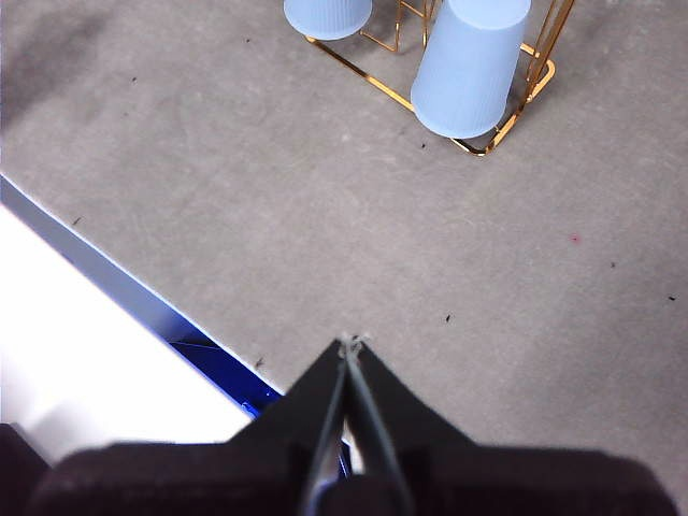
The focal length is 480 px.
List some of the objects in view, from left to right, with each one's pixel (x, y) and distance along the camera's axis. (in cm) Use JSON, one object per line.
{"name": "light blue plastic cup", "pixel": [461, 85], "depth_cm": 36.3}
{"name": "gold wire cup rack", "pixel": [540, 69], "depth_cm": 42.3}

